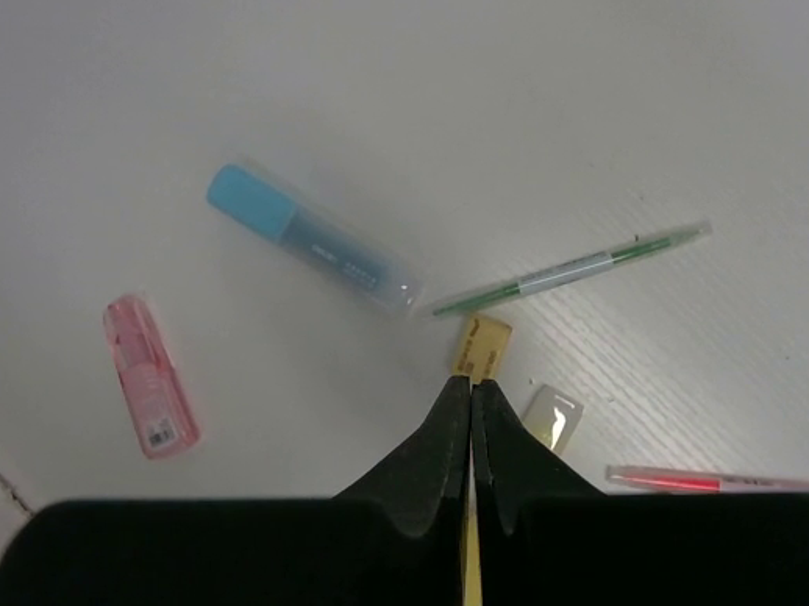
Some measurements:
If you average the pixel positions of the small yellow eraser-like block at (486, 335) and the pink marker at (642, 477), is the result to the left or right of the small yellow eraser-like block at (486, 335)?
right
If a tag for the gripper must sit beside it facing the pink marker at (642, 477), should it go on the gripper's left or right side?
right
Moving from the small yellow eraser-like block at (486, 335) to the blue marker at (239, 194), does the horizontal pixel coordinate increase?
no
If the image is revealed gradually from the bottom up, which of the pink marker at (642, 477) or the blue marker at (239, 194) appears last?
the blue marker
